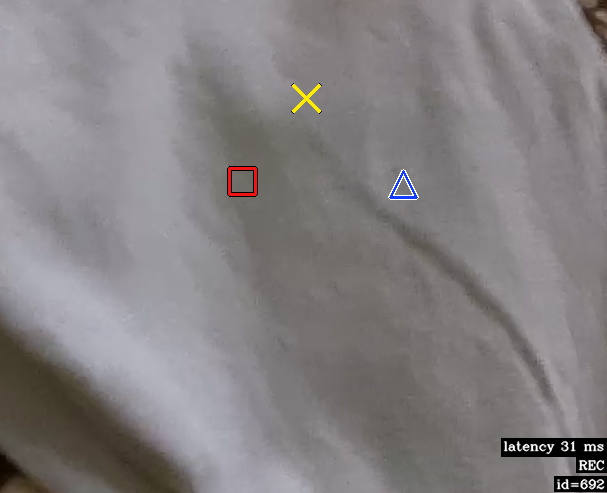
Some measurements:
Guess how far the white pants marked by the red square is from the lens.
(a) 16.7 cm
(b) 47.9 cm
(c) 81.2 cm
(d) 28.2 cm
(a)
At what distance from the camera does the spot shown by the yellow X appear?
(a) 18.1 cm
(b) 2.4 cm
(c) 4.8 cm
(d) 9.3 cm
(a)
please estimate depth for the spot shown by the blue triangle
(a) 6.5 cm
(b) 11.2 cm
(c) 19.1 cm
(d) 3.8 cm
(c)
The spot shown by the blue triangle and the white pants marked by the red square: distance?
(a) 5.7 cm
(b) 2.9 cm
(a)
